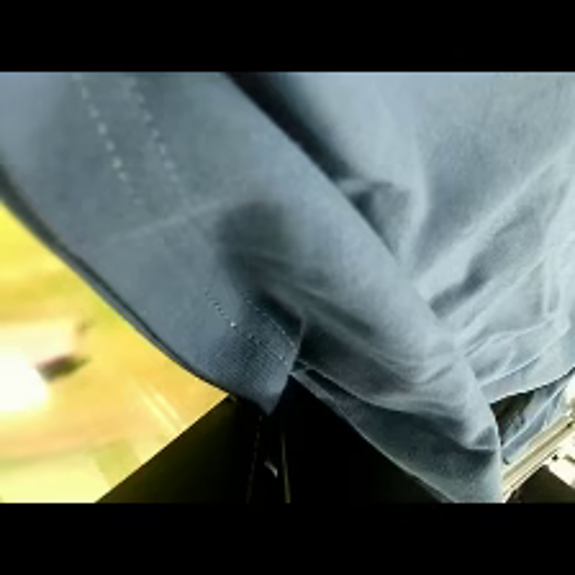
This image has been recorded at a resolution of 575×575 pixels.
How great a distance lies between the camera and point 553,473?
666 millimetres
